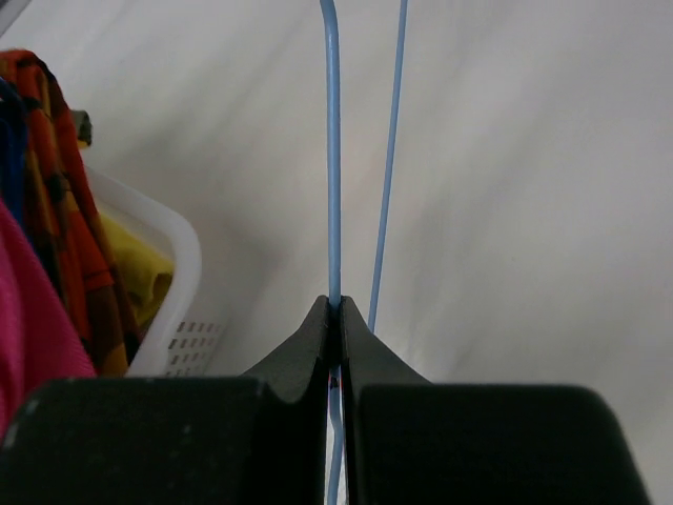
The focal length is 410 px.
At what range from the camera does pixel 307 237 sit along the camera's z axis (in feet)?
1.034

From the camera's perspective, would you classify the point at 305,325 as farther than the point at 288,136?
No

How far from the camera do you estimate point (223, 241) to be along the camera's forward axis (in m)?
0.336

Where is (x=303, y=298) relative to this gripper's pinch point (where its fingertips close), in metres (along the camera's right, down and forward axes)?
(-0.027, 0.015, 0.152)

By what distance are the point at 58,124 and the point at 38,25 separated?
0.420m

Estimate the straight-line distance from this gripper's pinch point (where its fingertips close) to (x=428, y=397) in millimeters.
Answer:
116

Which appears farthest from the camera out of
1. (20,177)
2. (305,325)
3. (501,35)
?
(501,35)

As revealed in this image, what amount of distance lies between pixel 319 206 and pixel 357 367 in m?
0.244

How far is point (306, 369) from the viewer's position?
3.25 inches

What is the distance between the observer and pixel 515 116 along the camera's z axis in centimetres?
29.4

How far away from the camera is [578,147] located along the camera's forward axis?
0.275 m

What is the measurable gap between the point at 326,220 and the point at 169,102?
22.0 centimetres

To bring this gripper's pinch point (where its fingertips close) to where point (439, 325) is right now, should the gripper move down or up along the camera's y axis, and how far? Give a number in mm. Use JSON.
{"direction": "down", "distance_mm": 29}

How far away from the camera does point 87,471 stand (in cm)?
3.0

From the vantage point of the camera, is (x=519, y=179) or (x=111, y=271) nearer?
(x=111, y=271)

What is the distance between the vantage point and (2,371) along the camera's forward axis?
143 mm

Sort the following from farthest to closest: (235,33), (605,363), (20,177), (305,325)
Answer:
(235,33) → (605,363) → (20,177) → (305,325)

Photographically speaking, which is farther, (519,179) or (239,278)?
(239,278)

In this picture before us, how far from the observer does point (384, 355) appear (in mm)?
92

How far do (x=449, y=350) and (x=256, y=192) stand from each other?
7.74 inches

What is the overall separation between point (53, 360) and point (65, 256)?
0.278 ft

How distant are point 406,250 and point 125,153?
0.296 metres

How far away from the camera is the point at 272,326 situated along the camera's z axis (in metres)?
0.302

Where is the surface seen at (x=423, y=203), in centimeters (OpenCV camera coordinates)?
(5.9, -3.7, 29.6)

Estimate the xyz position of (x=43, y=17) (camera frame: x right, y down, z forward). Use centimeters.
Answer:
(-37.8, -30.1, 51.7)

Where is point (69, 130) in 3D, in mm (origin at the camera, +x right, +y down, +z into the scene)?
(-156, -71, 234)

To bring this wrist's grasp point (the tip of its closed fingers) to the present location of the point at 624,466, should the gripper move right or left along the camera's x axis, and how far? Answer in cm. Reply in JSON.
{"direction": "right", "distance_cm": 2.3}
